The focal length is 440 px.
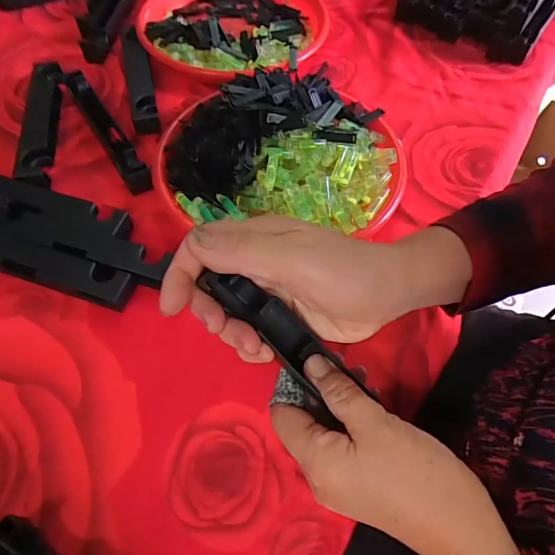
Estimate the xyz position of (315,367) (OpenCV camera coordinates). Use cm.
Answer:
(2.3, 5.5, 26.9)

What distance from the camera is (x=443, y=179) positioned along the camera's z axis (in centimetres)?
48.4

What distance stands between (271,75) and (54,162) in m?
0.256

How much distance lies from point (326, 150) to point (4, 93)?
407 millimetres

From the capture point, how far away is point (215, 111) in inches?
17.48

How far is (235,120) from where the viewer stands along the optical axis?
43.0 centimetres

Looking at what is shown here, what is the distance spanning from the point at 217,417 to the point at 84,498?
0.110m

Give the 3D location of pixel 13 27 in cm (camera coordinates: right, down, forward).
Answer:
(-37.1, -35.1, 61.5)

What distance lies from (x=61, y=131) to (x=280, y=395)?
432 millimetres

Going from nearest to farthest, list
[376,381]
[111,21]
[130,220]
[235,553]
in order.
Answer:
[235,553], [376,381], [130,220], [111,21]

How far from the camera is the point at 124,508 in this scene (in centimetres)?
31.5

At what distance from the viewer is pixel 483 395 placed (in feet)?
1.235

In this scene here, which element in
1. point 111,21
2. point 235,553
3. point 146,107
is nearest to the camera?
point 235,553

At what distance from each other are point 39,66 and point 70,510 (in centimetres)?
49.7

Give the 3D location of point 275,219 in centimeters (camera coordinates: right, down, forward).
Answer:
(-0.1, -3.2, 24.0)

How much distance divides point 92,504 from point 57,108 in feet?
1.468

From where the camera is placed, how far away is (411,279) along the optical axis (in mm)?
243

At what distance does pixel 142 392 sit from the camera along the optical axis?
1.177 ft

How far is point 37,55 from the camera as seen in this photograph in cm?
58.4

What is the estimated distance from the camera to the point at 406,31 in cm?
62.8

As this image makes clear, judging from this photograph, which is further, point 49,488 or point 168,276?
point 49,488

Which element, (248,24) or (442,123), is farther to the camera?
(248,24)

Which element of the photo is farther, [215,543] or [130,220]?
[130,220]
